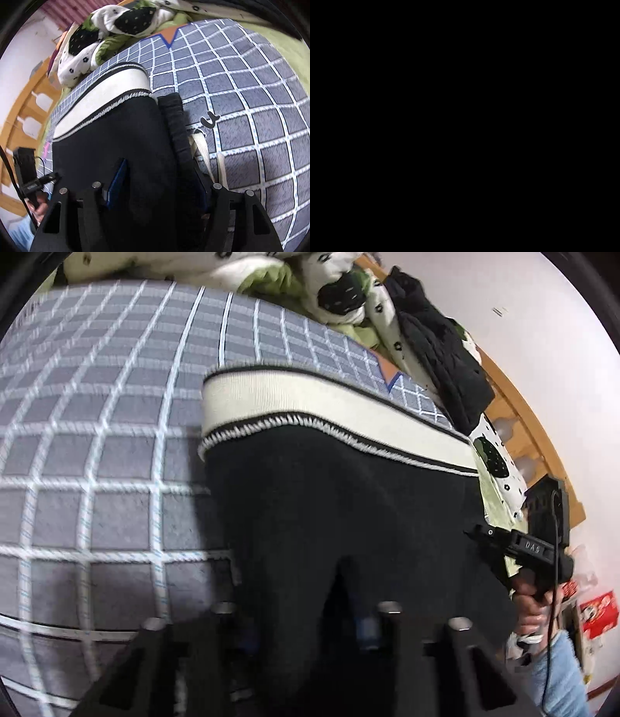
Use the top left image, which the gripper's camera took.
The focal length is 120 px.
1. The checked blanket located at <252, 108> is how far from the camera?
About 10.2 cm
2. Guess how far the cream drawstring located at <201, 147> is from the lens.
About 11.3 cm
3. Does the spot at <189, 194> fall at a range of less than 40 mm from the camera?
No
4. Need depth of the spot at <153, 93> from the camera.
About 18.7 cm
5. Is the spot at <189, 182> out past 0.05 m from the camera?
Yes
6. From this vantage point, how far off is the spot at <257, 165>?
About 7.9 cm
